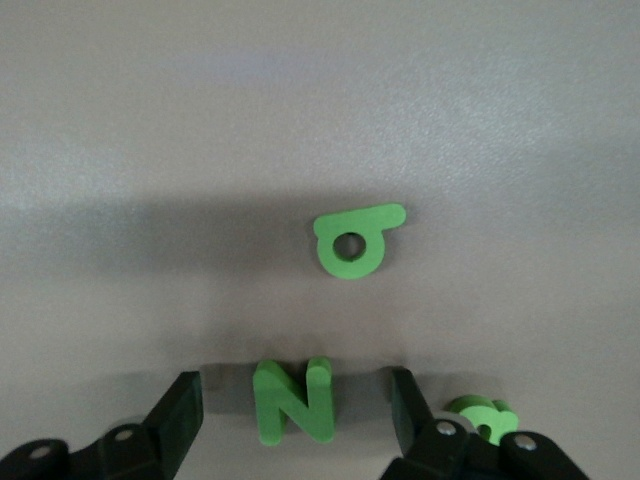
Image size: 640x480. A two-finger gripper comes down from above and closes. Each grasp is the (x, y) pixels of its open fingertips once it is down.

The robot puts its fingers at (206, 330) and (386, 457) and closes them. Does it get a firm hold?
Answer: Yes

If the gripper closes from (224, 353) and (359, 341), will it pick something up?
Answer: No

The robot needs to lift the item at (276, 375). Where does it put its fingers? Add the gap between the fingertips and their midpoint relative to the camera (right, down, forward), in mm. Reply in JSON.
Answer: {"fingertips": [[230, 402], [363, 395]], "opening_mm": 52, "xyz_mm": [-10, 61, 149]}

